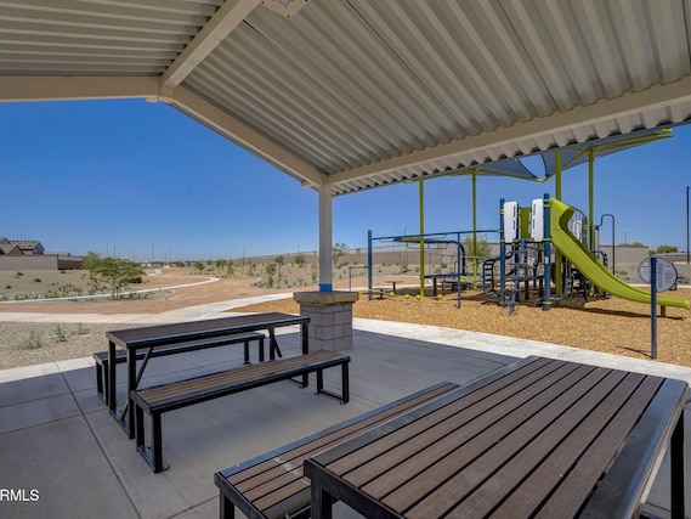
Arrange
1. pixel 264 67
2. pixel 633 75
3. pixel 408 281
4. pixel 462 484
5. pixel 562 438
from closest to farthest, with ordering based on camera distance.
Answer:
1. pixel 462 484
2. pixel 562 438
3. pixel 633 75
4. pixel 264 67
5. pixel 408 281

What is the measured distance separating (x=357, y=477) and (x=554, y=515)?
54 centimetres

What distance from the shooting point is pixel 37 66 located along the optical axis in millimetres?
3146

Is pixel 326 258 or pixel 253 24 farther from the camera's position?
pixel 326 258

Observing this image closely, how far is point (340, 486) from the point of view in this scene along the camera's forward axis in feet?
3.77

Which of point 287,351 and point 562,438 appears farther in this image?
point 287,351

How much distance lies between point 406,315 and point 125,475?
715 centimetres

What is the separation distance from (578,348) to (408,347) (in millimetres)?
2511

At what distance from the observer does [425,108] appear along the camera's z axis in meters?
3.92

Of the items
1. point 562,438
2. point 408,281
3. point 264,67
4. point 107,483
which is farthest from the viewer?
point 408,281

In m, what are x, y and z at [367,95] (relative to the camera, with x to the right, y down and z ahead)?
(0.22, -1.67, 3.87)

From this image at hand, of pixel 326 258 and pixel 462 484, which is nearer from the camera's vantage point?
pixel 462 484

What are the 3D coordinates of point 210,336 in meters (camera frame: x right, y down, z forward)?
(-1.18, 0.67, 3.31)

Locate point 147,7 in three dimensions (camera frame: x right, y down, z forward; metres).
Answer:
(-1.44, -1.83, 2.74)

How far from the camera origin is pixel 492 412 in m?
1.68

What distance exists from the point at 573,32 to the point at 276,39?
2.36m

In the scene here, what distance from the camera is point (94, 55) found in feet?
10.5

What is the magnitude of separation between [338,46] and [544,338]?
5555mm

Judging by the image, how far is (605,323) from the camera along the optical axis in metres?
7.40

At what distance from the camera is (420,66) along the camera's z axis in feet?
11.0

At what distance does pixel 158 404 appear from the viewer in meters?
2.33

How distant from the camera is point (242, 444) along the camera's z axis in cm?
275

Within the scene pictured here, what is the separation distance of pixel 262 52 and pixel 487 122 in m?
2.33
